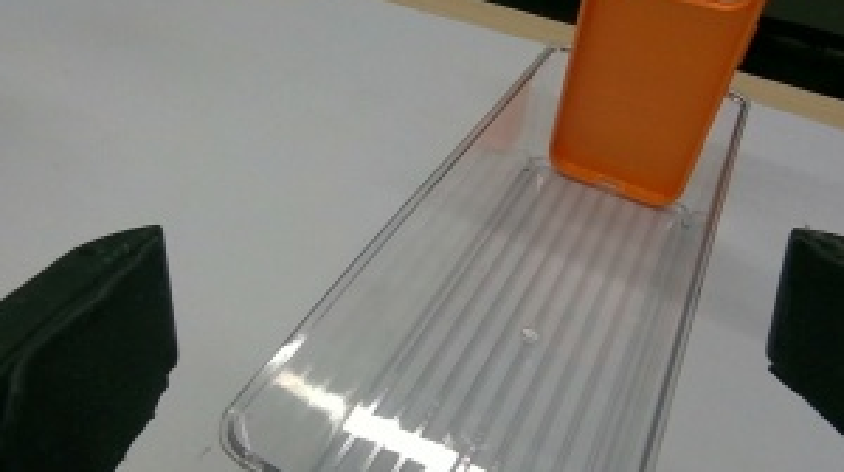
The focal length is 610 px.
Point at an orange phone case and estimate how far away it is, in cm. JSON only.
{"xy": [668, 40], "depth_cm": 28.3}
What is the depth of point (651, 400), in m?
0.24
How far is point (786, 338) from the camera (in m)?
0.08
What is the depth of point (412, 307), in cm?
27.5
